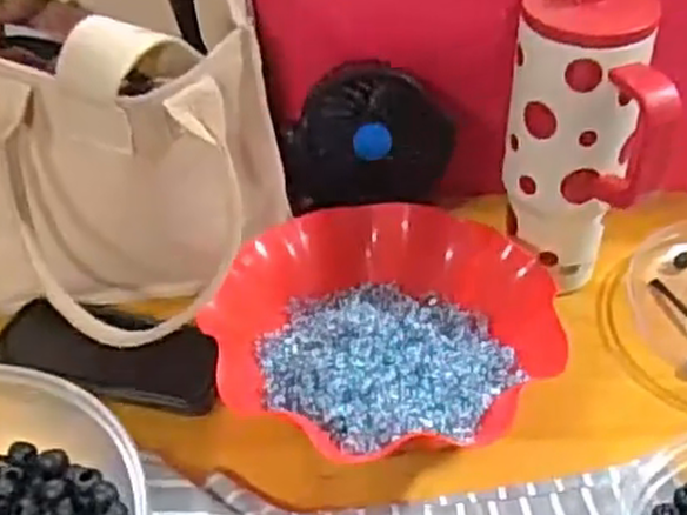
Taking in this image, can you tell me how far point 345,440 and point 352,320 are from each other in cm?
10.0

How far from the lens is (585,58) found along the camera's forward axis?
57.5 centimetres

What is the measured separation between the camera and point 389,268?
0.683 meters

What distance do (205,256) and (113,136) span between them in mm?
122

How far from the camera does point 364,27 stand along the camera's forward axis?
712 mm

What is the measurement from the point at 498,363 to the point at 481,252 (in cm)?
10.1

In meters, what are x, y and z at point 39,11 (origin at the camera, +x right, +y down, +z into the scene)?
(-0.210, -0.169, 0.674)

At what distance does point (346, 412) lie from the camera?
55.0cm

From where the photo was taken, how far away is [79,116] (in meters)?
0.534

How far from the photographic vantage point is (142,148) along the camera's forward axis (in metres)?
0.551

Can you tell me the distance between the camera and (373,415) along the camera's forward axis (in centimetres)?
53.6

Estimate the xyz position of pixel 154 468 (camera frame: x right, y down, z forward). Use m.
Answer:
(-0.113, 0.129, 0.557)

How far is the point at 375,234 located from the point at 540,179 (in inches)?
4.86

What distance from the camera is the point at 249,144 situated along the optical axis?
24.07 inches

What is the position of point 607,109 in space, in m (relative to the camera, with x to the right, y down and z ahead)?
(0.171, -0.093, 0.600)

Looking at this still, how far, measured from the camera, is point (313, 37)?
717 mm
